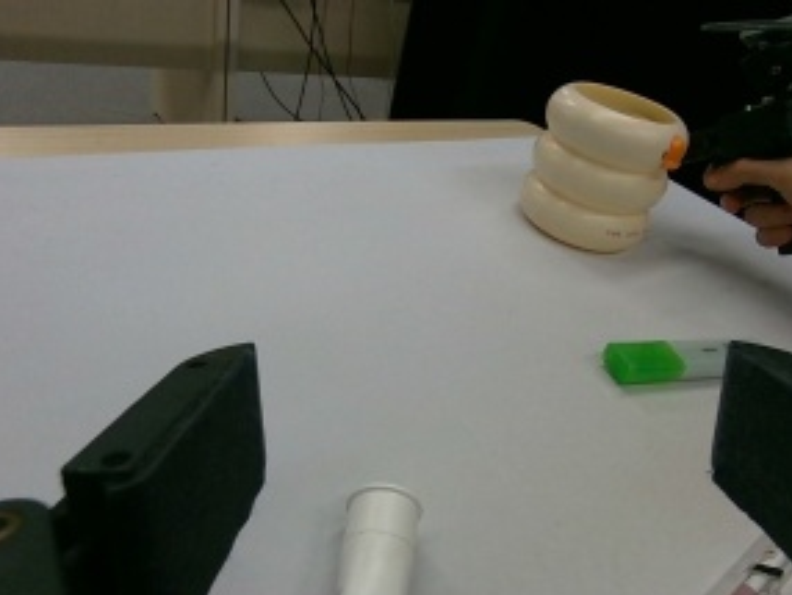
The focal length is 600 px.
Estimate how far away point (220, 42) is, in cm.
159.7
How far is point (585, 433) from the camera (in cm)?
28.9
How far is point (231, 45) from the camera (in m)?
1.596
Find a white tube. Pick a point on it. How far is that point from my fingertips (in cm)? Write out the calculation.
Where the fingertips would meet: at (493, 372), depth ~ 11.4 cm
White tube: at (383, 510), depth ~ 19.8 cm
Forward = object depth - fingertip depth = 19.8 - 11.4 = 8.4 cm
Right of the fingertips ~ -2.9 cm
Down from the fingertips ~ 5.1 cm
Total distance = sqrt(forward**2 + right**2 + down**2) = sqrt(8.4**2 + (-2.9)**2 + 5.1**2) = 10.2 cm
